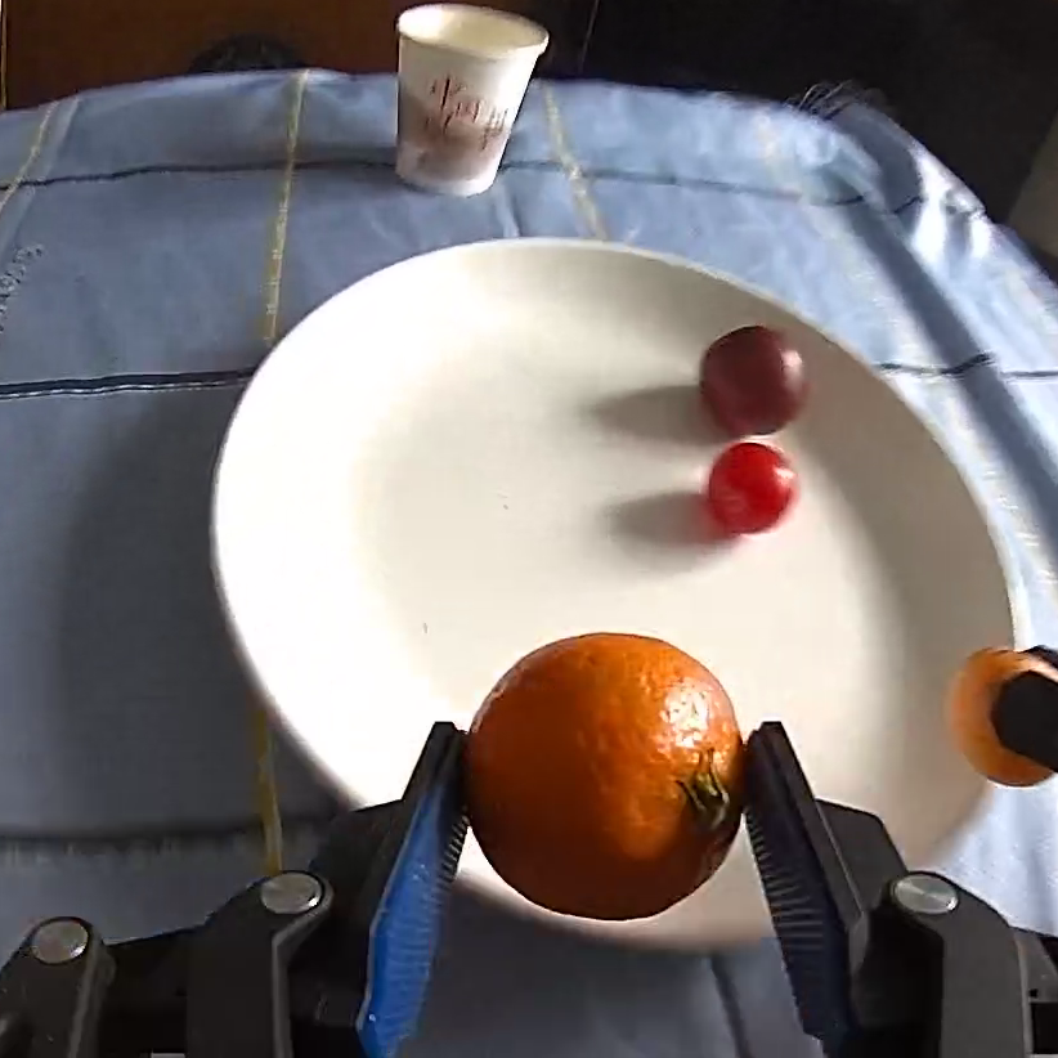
**Question:** To guard the paper cup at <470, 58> against a sideways collision with the red cherry tomato at <748, 494>, on which side of the paper cup should a bumper go, left or right?
**Answer:** Right.

**Question:** Is the claim 'the tangerine at <605, 749> is nearer the camera than the paper cup' false?
**Answer:** No.

**Question:** After rotating the image 180 degrees, would the tangerine at <605, 749> be shown lower than the paper cup?
**Answer:** No.

**Question:** Suppose a straight sweep across the picture passes the red cherry tomato at <748, 494> and then the paper cup. Does it end on the left or right side?
**Answer:** Left.

